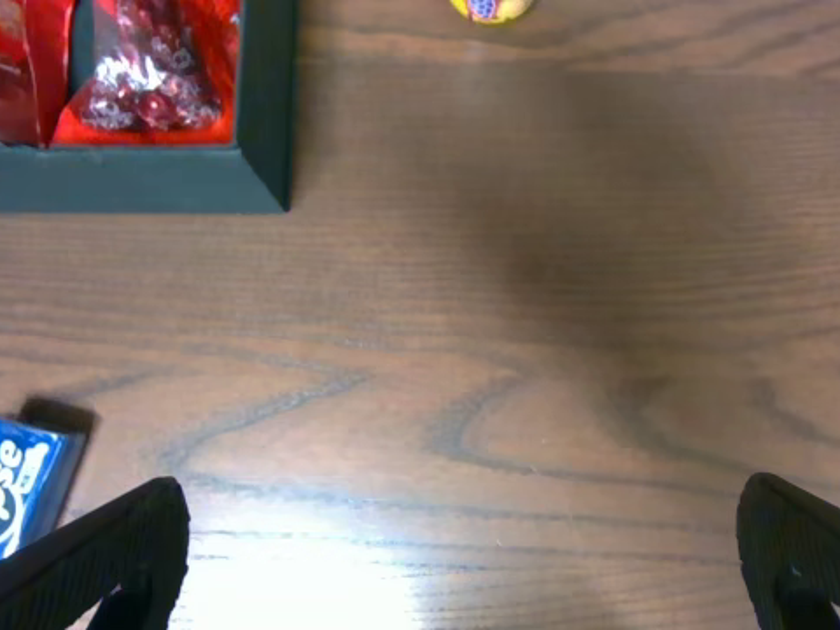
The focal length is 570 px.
After rotating this photo by 180 degrees, is the blue mint packet at 11,496 to the left or right of the red pouch at 154,98? -> right
For the blue mint packet at 11,496 to have a smaller x coordinate than the red pouch at 154,98, which way must the x-axis increase across the image: right or left? -> right
